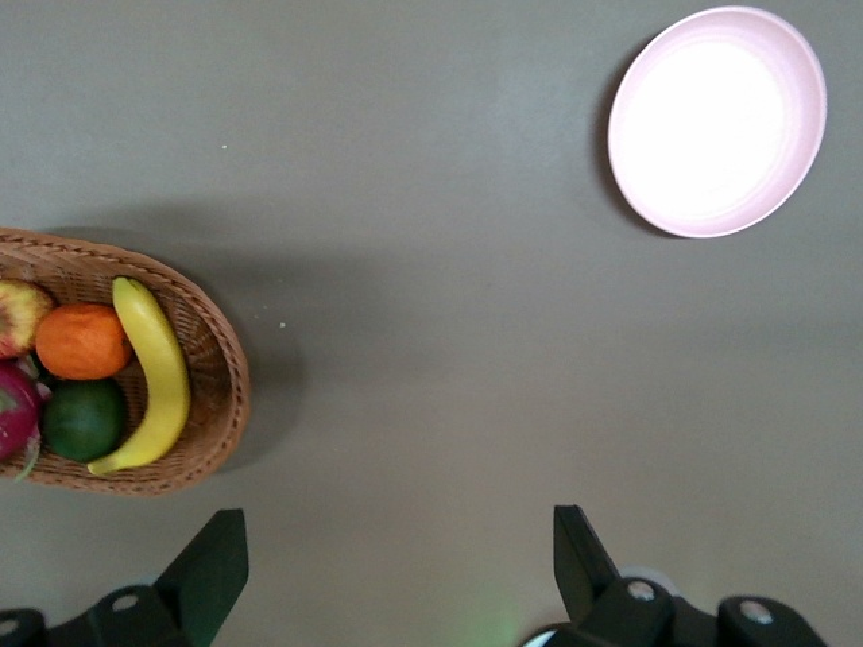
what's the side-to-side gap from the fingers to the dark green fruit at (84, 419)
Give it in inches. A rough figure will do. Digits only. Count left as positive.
+12

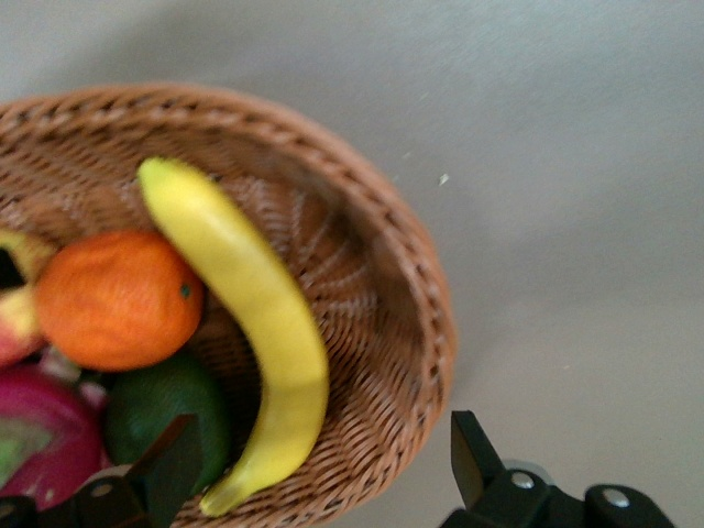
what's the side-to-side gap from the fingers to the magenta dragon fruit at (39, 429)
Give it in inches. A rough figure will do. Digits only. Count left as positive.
+6

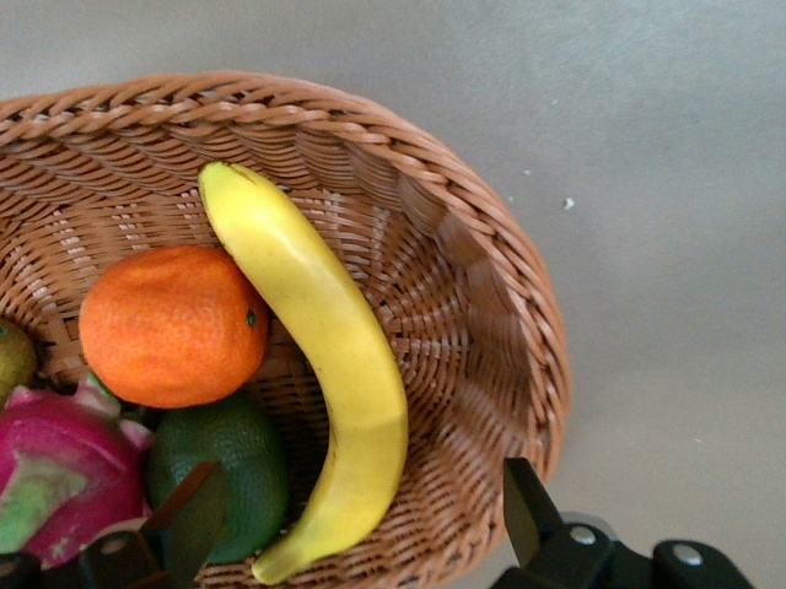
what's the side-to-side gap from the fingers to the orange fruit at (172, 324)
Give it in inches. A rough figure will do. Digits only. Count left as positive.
+3

